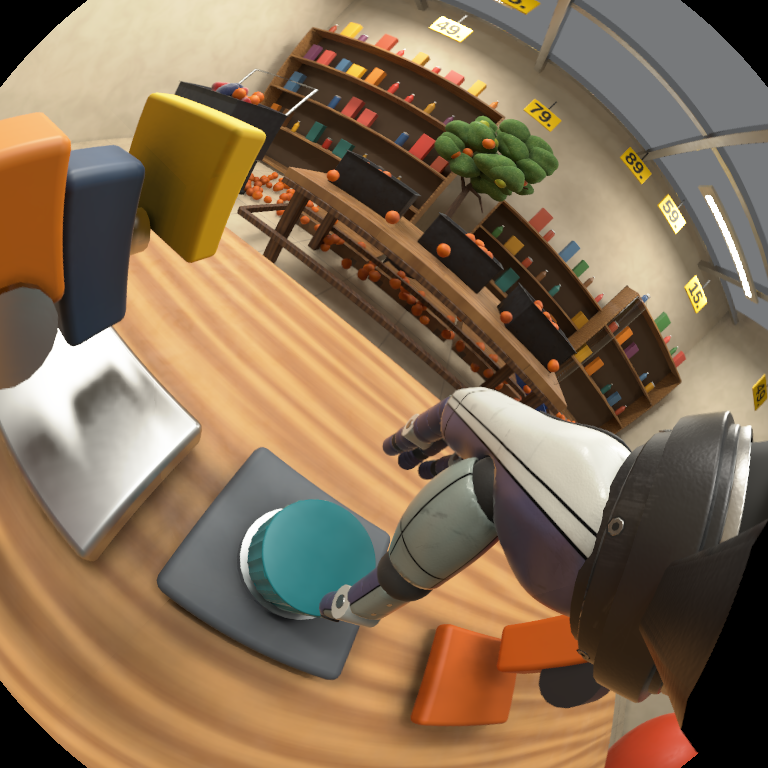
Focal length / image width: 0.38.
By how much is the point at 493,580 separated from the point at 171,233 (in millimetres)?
559

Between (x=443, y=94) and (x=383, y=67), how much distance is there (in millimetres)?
1049

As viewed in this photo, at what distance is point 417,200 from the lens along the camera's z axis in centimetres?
360.9

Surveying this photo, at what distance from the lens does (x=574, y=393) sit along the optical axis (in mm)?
4393

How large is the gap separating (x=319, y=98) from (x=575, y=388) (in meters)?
6.45

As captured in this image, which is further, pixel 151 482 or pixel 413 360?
pixel 413 360

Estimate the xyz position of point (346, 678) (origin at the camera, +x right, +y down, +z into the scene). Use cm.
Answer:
(-3.6, 28.3, 17.7)

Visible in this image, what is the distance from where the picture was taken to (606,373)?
4.00 m

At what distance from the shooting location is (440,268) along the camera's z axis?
5.583ft

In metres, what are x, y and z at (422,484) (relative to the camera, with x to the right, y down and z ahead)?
(0.056, 0.146, 0.406)

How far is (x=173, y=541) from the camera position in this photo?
0.18m

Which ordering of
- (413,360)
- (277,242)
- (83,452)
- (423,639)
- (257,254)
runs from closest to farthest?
(83,452) < (423,639) < (257,254) < (277,242) < (413,360)

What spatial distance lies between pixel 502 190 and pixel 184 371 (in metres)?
3.15

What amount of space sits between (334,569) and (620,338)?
5.03 meters

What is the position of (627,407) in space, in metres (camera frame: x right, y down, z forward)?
(4.548, 0.439, 4.126)

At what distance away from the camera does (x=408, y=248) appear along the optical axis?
1549 mm

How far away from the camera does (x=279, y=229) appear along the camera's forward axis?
1736mm

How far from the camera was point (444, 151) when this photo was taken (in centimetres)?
217.5

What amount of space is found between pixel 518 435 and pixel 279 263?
2303mm

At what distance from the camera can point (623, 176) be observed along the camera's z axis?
2.60 metres

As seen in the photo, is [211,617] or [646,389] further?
[646,389]

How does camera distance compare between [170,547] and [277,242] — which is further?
[277,242]

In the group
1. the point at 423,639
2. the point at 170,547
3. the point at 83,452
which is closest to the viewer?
the point at 83,452
